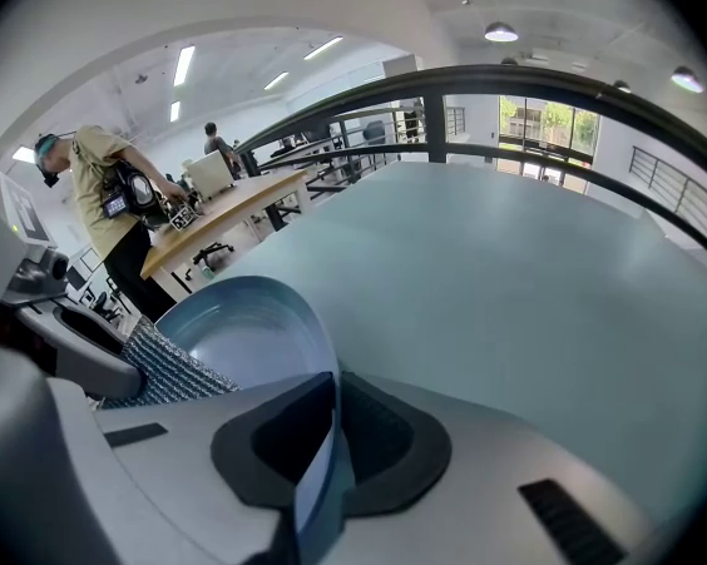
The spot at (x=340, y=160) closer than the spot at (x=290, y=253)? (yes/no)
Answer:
No.
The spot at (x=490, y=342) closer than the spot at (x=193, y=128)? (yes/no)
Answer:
Yes.
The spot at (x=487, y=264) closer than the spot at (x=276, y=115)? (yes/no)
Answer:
Yes.
